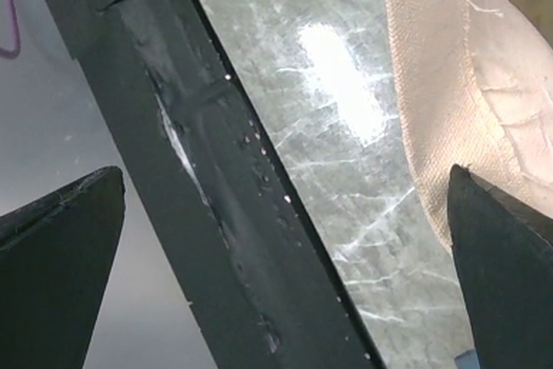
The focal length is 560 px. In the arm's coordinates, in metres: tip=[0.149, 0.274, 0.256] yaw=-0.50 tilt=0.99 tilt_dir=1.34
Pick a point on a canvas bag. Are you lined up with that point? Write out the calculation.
Canvas bag: pixel (493, 105)
Where the gripper would land if lowered vertically: (436, 158)
Offset right in the image ≈ 0.053 m
Offset up in the image ≈ 0.018 m
Image right, in the arm's axes = (cos(yaw), sin(yaw)) = (cos(-0.50), sin(-0.50)) = (0.878, -0.479)
Image up, in the arm's axes = (-sin(yaw), cos(yaw)) = (0.479, 0.878)
Move = offset right * image right + offset up * image up = 0.053 * (0.878, -0.479) + 0.018 * (0.479, 0.878) = (0.055, -0.010) m
Goal = tip + move = (0.149, 0.274) + (0.055, -0.010) = (0.204, 0.264) m
Length of the move = sqrt(0.055^2 + (-0.010)^2) = 0.056 m
Lined up (within 0.02 m)? 0.056 >= 0.02, so no
